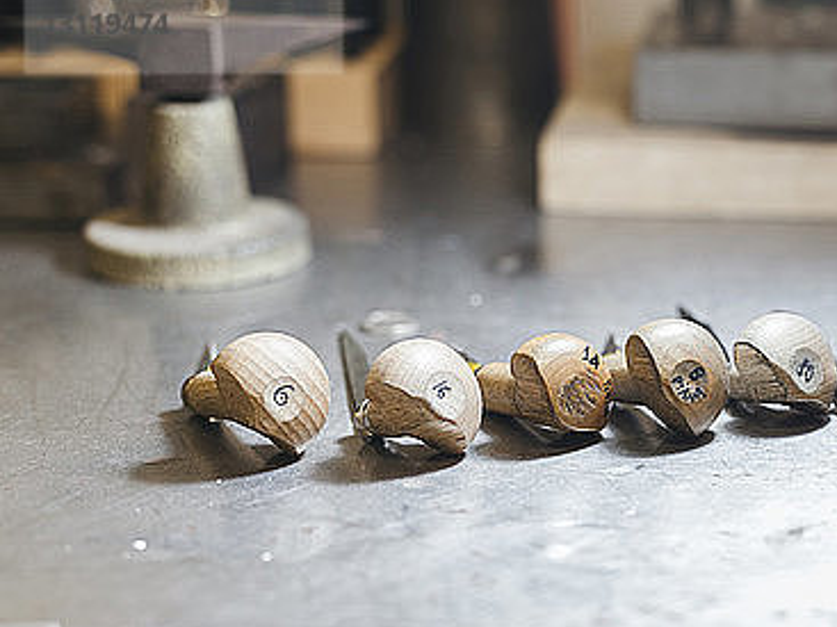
[INFO] the wooden knob with number at (265, 388) grip opening (metres): 0.036
[INFO] the wooden knob with number at (265, 388) or the wooden block at (826, 167) farther away: wooden block
[INFO] 3D dist the wooden block at (826, 167) to the wooden knob with number at (265, 388) (metres): 0.309
